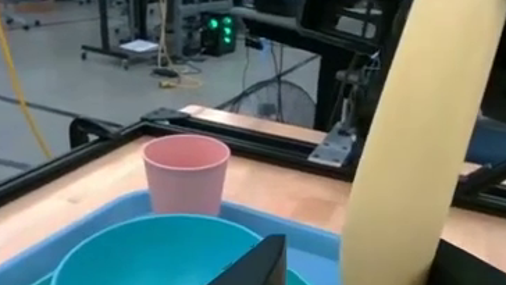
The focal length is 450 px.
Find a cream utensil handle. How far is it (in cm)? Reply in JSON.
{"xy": [427, 110], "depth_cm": 8.0}
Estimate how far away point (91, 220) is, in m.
0.470
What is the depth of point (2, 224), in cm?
47.8
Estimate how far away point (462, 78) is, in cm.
7.9
